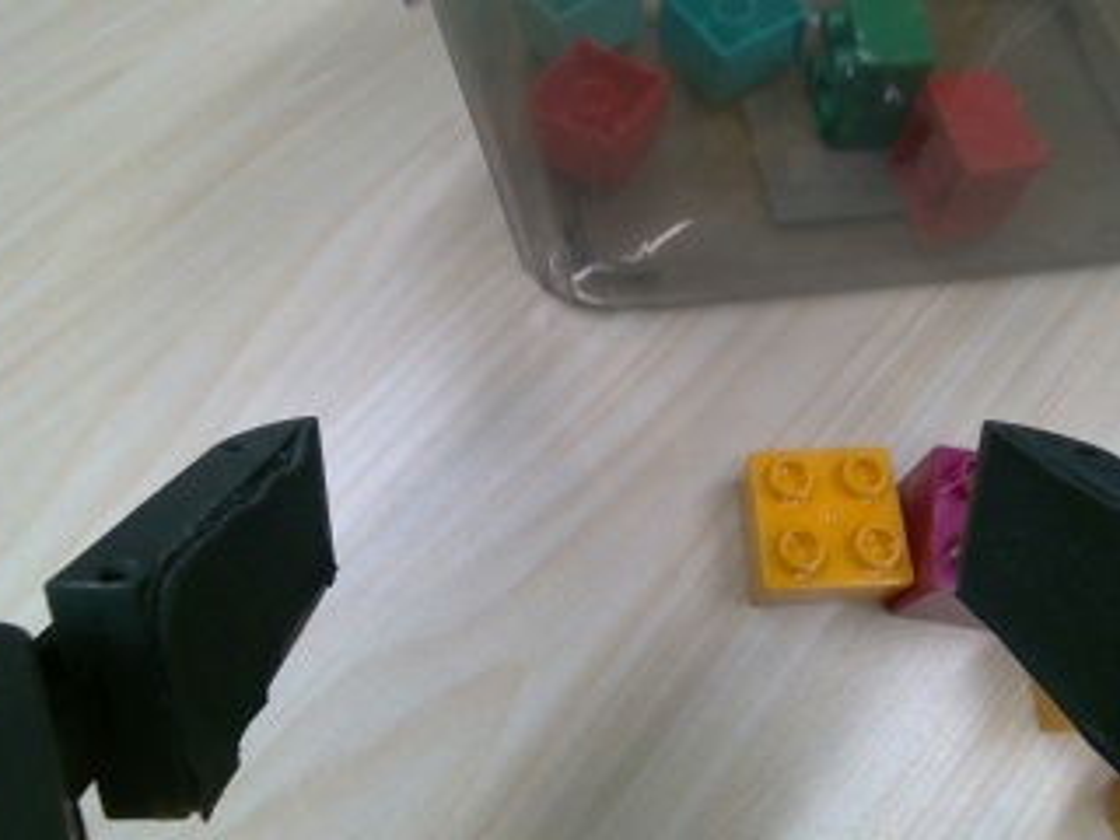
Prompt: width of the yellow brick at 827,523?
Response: Best guess: 1.3 in.

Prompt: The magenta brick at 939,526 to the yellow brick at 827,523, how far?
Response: approx 0.9 in

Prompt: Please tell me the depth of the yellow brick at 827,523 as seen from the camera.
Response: Maybe 6.5 in.

